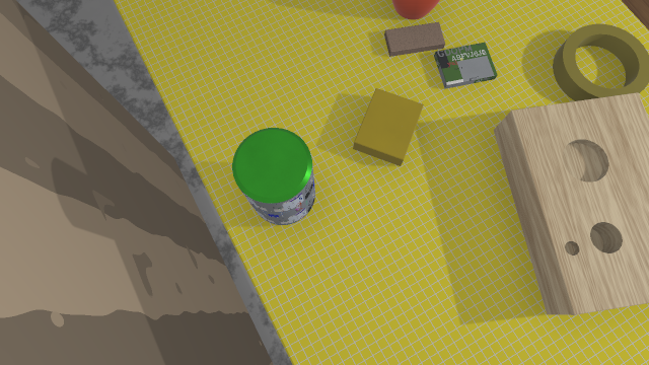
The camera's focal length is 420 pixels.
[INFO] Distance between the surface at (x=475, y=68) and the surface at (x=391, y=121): 13cm
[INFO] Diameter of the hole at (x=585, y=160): 5cm
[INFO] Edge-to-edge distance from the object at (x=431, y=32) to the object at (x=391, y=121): 6cm
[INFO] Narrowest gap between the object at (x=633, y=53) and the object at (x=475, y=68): 8cm
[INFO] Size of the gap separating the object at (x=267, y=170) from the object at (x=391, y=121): 6cm
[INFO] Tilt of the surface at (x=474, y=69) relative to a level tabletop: 0°
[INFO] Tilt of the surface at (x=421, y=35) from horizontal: 0°
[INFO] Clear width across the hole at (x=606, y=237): 3cm
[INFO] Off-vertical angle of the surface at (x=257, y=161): 90°
